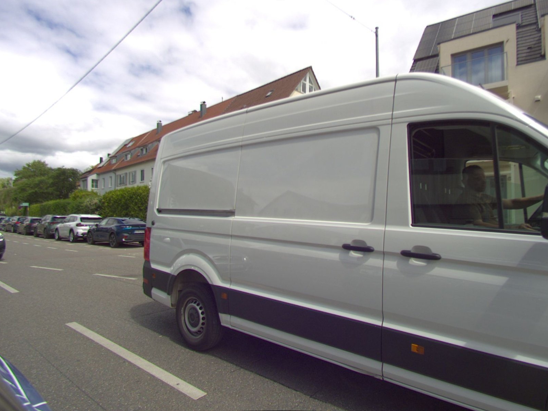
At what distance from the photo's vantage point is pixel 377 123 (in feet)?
8.28

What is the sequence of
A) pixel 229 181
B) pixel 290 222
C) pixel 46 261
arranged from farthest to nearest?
pixel 46 261 > pixel 229 181 > pixel 290 222

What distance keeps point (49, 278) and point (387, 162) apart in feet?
28.3

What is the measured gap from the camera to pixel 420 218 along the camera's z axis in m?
2.22

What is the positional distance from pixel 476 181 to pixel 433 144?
70.3 inches

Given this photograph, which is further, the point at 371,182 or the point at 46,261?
the point at 46,261

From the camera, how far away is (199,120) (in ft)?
13.2

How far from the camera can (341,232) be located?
256 centimetres

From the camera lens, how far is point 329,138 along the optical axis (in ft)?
9.13

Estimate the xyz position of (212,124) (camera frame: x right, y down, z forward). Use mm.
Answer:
(-677, -868, 3806)

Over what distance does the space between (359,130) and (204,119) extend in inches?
80.1

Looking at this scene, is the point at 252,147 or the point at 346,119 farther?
the point at 252,147

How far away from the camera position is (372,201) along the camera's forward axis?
2455 millimetres

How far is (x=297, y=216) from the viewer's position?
9.44 feet

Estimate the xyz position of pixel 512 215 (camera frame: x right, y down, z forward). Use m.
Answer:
(1.24, 0.05, 1.75)

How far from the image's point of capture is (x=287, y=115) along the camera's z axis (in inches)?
123

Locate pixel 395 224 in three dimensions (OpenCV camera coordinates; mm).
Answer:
(830, 126, 2320)

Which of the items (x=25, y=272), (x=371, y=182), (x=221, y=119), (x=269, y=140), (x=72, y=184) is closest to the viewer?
(x=371, y=182)

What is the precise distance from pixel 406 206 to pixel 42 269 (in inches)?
419

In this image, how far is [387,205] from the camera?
2.48 m

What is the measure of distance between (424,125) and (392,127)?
232mm

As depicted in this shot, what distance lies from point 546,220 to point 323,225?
139cm

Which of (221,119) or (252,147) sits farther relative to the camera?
(221,119)
